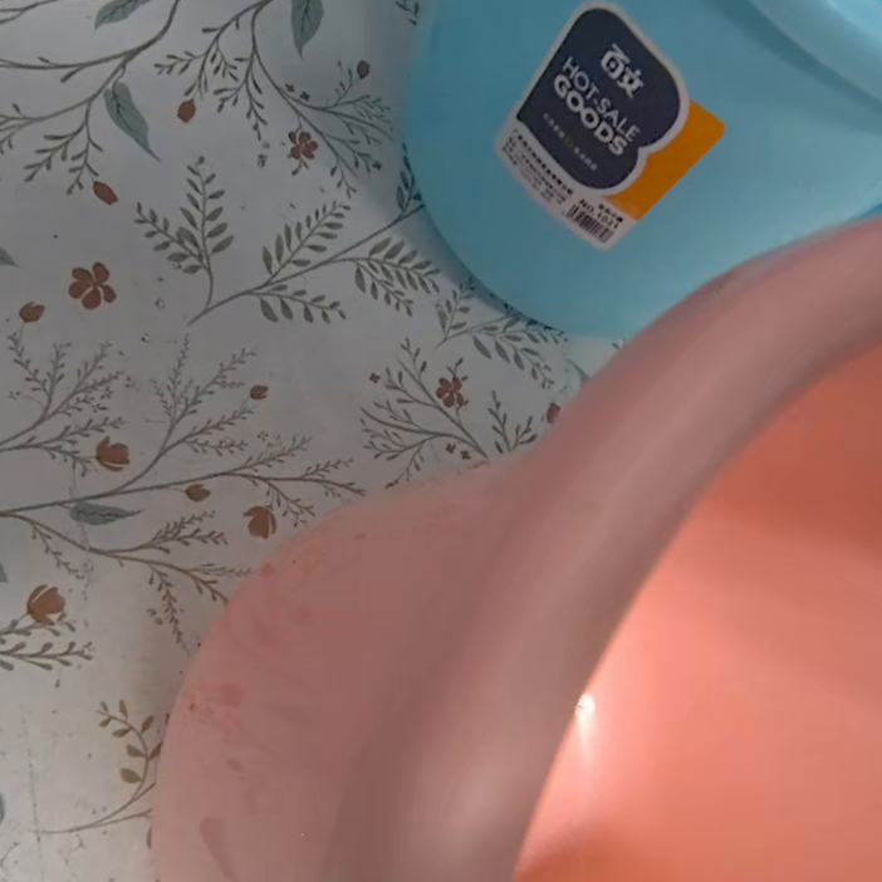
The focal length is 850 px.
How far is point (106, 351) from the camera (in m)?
0.301
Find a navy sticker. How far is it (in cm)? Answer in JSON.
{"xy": [601, 108], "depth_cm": 25.4}
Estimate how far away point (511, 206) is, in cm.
30.7
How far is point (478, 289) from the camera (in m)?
0.360
